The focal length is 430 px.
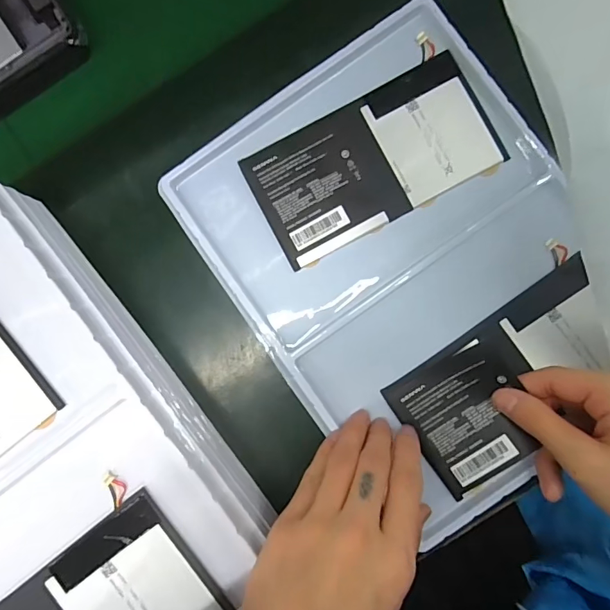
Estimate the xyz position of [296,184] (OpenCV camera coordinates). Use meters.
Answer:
(-0.006, -0.088, 0.316)

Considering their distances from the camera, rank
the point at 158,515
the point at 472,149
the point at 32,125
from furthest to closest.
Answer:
the point at 32,125 → the point at 472,149 → the point at 158,515

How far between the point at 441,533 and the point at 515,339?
0.469ft

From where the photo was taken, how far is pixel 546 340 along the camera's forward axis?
306 mm

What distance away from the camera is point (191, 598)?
257 millimetres

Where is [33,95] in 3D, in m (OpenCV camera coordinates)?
(-0.211, -0.162, 0.337)

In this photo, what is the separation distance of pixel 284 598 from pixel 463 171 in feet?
0.945

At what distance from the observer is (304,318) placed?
312mm

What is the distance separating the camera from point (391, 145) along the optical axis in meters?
0.317

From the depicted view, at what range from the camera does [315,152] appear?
1.041ft

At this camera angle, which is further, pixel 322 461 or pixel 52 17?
pixel 52 17

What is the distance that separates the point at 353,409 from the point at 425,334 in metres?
0.074

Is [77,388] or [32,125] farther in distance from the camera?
[32,125]

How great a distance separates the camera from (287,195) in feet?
1.038

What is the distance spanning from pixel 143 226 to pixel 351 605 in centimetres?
27.2

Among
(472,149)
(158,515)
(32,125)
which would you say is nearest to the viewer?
(158,515)

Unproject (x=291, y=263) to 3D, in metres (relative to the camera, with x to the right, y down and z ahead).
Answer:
(-0.010, -0.030, 0.316)

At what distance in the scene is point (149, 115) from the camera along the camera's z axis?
0.333 metres

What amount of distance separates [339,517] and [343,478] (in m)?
0.025

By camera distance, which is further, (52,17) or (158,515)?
(52,17)

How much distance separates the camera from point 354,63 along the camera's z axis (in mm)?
312

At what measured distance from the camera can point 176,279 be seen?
322 millimetres
